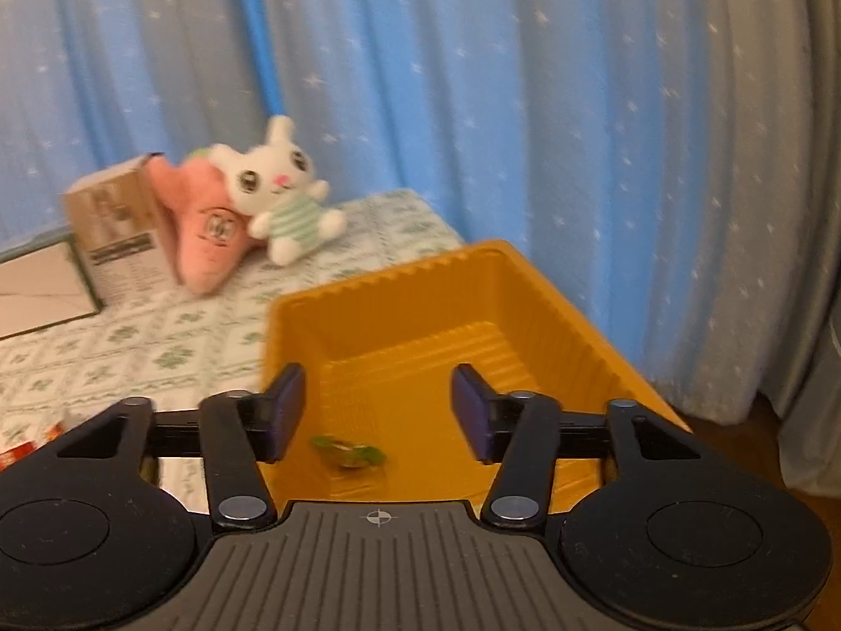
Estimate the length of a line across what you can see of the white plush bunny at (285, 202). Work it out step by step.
True size ≈ 15.4 cm
Edge pixels: (254, 147), (312, 250)
Size in pixels = sqrt((312 - 254)^2 + (250 - 147)^2) = 118 px
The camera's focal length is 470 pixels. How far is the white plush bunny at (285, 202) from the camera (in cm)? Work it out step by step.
Distance from the camera = focal length * true size / size in pixels = 470 * 15.4 / 118 = 61.3 cm
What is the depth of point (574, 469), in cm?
23.7
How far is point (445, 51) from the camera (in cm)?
72.5
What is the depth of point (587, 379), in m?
0.251
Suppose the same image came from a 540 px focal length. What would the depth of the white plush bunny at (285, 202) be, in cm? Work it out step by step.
Distance from the camera = focal length * true size / size in pixels = 540 * 15.4 / 118 = 70.5 cm
